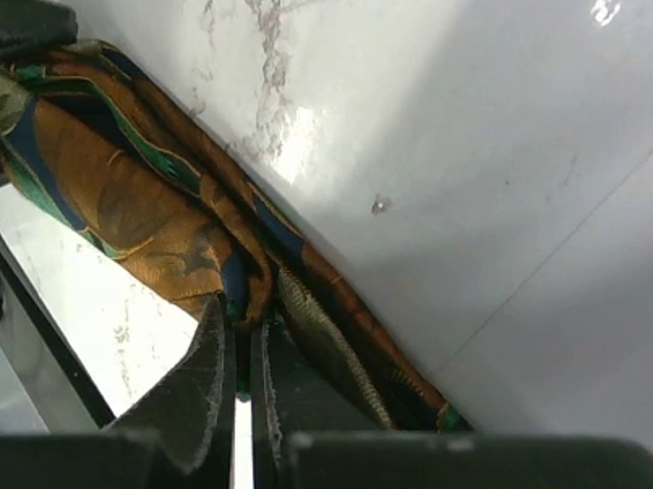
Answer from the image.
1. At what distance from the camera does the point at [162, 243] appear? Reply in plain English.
0.145 m.
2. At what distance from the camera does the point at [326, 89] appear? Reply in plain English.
0.114 m.
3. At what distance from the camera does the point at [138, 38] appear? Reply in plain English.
0.153 m.
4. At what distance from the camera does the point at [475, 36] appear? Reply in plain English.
0.090 m.
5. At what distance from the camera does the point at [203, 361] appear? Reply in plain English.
0.102 m.
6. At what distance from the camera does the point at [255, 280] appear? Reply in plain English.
0.138 m.
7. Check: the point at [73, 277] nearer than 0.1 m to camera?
Nope.
